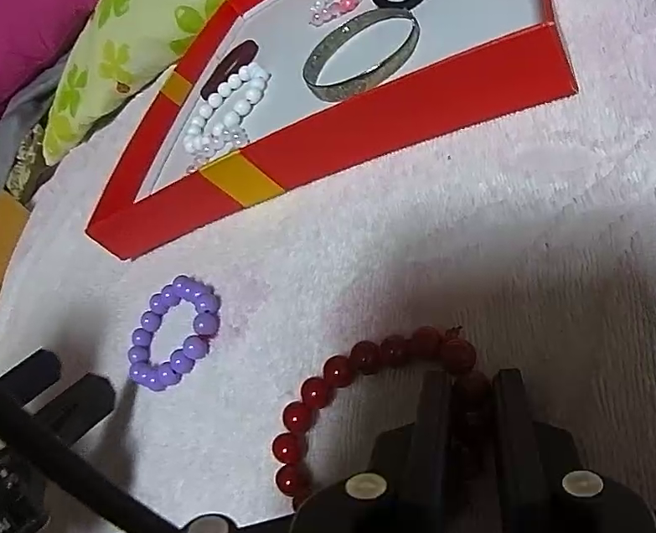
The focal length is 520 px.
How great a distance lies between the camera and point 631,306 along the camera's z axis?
10.6cm

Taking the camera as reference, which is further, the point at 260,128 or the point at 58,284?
the point at 58,284

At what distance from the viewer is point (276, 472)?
0.150 meters

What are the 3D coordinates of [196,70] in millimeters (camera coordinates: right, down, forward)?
(-110, -149, 378)

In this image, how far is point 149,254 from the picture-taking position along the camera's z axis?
0.925 ft

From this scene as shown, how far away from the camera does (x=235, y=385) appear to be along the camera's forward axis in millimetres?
179

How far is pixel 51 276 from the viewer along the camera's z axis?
402 millimetres

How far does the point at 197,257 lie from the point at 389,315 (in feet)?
0.404

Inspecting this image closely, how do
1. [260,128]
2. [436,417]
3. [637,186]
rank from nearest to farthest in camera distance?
1. [436,417]
2. [637,186]
3. [260,128]

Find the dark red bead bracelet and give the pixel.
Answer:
[366, 400]

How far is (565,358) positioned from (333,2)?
11.11 inches

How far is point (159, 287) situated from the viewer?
10.00 inches

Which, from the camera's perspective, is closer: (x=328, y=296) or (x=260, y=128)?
(x=328, y=296)

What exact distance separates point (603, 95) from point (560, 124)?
0.061 ft

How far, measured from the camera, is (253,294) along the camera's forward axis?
0.650 ft

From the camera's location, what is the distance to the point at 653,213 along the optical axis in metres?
0.114

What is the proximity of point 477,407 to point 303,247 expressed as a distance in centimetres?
9.6

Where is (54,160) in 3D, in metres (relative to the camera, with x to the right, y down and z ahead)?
(-0.403, -0.142, 0.658)
